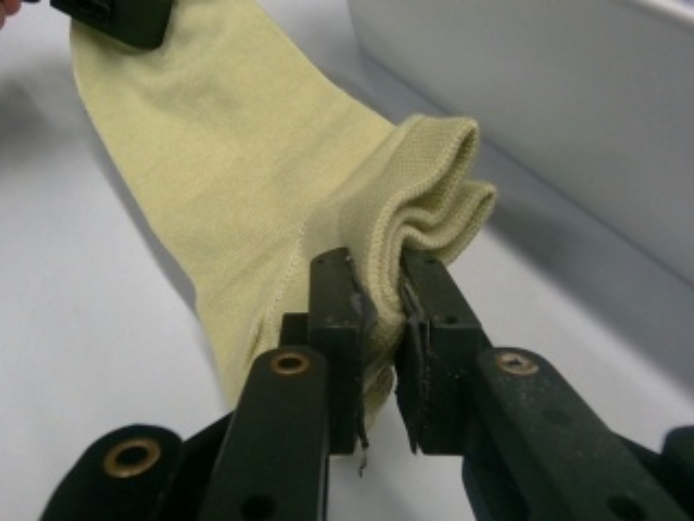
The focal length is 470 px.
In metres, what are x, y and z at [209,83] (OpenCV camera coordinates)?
(-0.052, -0.066, 0.174)

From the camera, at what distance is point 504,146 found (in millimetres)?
175

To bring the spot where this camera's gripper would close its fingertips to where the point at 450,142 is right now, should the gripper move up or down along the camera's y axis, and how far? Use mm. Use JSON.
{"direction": "up", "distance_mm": 31}

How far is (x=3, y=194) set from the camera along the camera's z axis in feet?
0.693

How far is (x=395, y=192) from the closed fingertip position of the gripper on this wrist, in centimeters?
2.6

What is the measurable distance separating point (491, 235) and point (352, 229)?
0.266ft

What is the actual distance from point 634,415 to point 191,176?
15.9 cm

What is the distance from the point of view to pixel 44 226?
0.198 m

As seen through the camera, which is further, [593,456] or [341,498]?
[341,498]

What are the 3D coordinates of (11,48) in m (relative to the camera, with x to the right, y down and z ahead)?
(-0.197, -0.125, 0.269)

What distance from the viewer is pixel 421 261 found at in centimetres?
9.3

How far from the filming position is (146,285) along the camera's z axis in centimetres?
17.7

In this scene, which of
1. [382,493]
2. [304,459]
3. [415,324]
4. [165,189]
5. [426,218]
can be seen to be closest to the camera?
[304,459]

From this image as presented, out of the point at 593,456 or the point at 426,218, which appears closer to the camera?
the point at 593,456

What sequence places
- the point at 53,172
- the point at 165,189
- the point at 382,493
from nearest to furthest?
the point at 382,493
the point at 165,189
the point at 53,172

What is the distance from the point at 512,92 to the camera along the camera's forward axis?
15.1cm

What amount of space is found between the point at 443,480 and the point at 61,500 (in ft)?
0.351

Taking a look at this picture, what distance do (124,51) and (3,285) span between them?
0.107 metres

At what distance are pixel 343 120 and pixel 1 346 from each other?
152 millimetres

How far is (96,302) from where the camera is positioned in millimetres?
176

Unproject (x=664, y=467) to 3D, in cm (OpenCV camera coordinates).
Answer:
(3.8, 2.5, 5.8)

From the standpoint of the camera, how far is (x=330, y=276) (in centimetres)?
8.9

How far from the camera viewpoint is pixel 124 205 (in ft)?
0.654

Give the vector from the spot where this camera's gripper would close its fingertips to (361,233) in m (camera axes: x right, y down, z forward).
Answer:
(-0.002, -0.012, -0.015)

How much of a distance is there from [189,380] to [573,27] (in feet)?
0.494

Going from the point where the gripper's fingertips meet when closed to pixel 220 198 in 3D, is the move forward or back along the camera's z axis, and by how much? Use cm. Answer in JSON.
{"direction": "forward", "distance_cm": 5.0}

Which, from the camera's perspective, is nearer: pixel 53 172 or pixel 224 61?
pixel 224 61
